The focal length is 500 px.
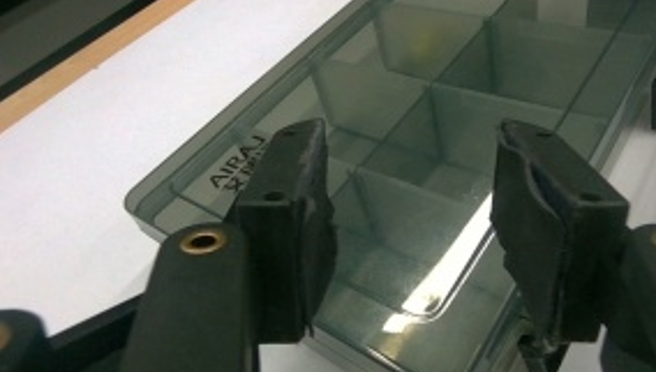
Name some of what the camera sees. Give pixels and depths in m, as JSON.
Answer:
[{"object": "box", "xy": [444, 79], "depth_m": 0.189}]

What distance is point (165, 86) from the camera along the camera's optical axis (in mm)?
331

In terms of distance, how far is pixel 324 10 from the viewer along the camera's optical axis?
13.66 inches

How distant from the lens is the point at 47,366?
0.217 ft

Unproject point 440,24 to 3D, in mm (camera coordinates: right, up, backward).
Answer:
(51, 73, -221)

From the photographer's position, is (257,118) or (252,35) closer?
(257,118)

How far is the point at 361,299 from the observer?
0.127m

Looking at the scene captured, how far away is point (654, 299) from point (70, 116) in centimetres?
35.1

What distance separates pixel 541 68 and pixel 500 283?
0.117 m

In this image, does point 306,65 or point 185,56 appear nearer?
point 306,65

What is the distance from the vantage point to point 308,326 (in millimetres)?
88

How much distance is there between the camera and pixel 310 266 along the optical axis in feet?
0.292

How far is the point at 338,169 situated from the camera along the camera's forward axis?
0.168 meters

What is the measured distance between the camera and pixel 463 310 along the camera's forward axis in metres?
0.117

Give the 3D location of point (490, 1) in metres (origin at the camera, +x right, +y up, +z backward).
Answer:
(0.075, 0.085, -0.223)

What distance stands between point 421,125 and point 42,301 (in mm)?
178

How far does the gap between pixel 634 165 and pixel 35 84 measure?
0.449 meters

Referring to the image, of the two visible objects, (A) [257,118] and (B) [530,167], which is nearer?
(B) [530,167]
